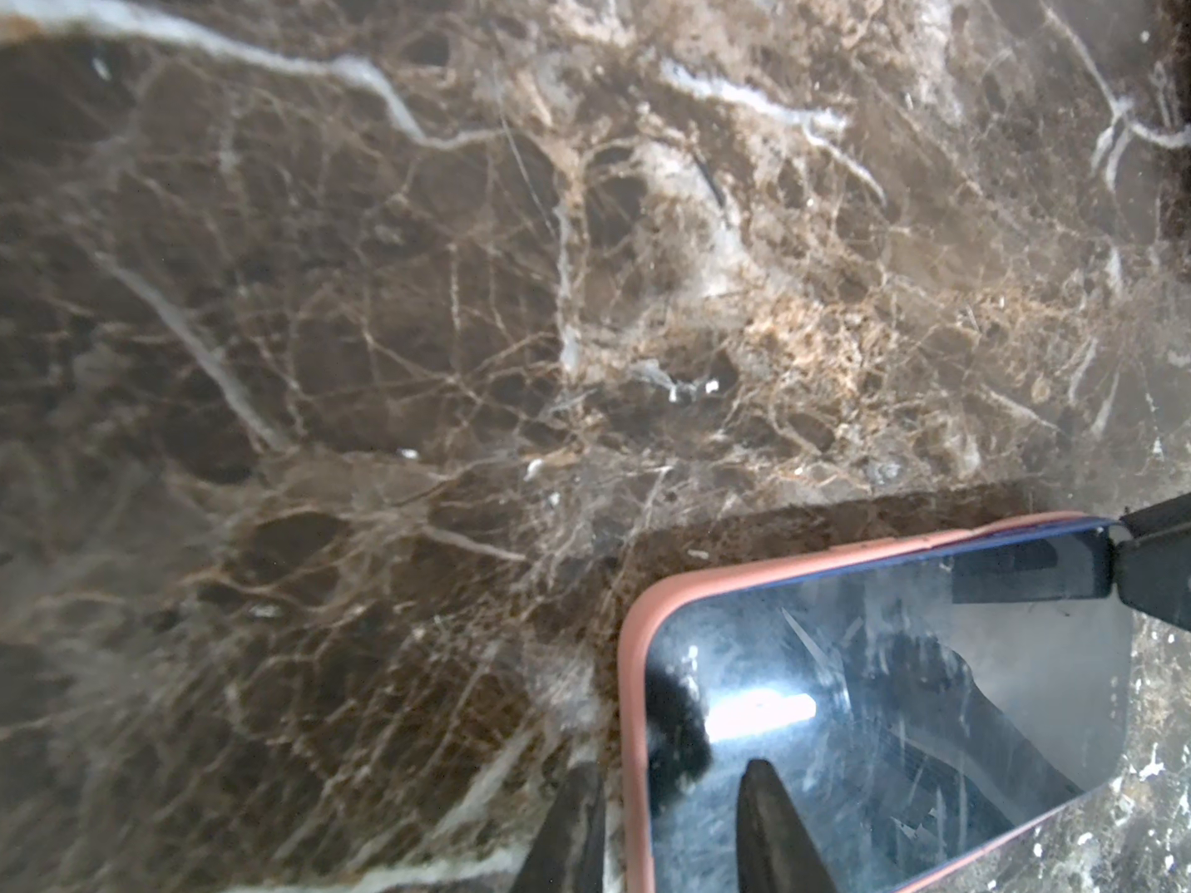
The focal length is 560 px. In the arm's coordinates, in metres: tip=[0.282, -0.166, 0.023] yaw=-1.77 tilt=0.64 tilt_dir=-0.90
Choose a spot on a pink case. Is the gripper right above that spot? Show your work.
Pink case: at (632, 672)
Spot straight below the gripper: (652, 788)
Offset right in the image ≈ -0.004 m
Offset up in the image ≈ 0.019 m
Image right, in the arm's axes = (cos(yaw), sin(yaw)) = (cos(-1.77), sin(-1.77)) = (-0.198, -0.980)
Image up, in the arm's axes = (-sin(yaw), cos(yaw)) = (0.980, -0.198)
Move = offset right * image right + offset up * image up = -0.004 * (-0.198, -0.980) + 0.019 * (0.980, -0.198) = (0.019, 0.000) m
New position = tip + move = (0.282, -0.166) + (0.019, 0.000) = (0.301, -0.166) m
Length of the move = sqrt(0.019^2 + 0.000^2) = 0.019 m
Lined up (within 0.02 m)? 0.019 < 0.02, so yes
